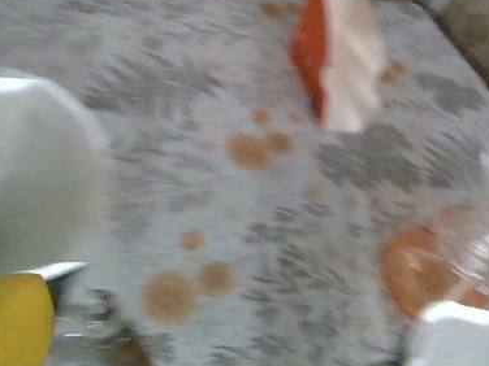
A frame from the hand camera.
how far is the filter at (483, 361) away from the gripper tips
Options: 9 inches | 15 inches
9 inches
